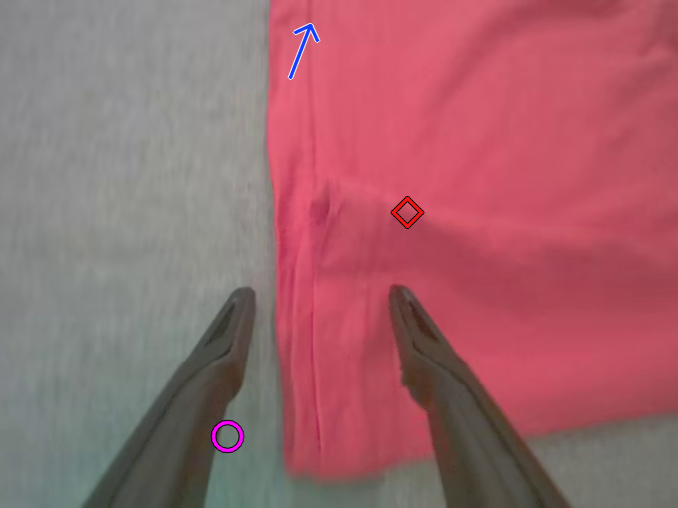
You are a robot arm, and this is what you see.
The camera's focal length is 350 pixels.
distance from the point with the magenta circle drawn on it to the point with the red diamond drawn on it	8.7 centimeters
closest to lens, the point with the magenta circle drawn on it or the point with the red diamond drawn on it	the point with the magenta circle drawn on it
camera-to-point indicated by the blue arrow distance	14.3 centimeters
